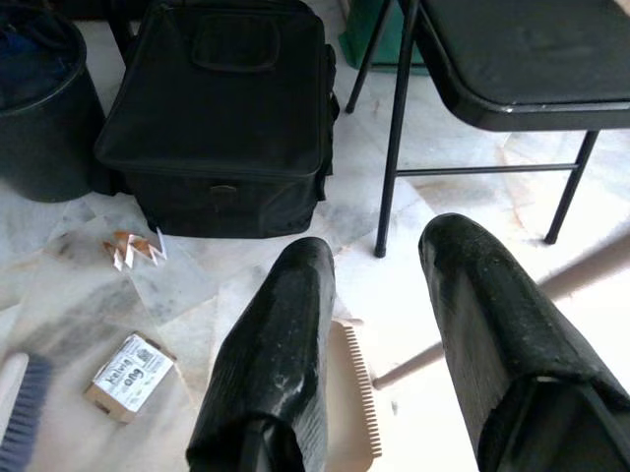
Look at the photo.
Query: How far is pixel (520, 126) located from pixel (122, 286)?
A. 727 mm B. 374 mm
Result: A.
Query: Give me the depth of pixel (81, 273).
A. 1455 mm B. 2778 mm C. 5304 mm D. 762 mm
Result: D.
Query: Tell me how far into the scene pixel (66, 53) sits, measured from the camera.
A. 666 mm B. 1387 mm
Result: A.
